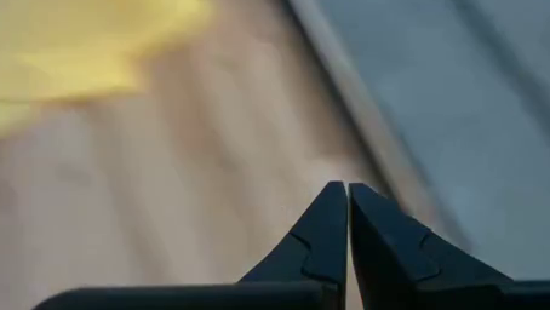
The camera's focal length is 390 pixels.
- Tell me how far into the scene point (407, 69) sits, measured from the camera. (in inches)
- 59.3 inches from the camera.
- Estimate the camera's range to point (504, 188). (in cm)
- About 134.7 centimetres.
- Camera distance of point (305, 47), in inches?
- Maybe 18.9 inches.
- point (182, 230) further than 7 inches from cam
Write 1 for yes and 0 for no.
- 1
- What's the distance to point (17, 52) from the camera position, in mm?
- Point (17, 52) sits about 451 millimetres away.
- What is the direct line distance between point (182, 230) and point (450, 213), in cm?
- Roughly 113.9 centimetres.
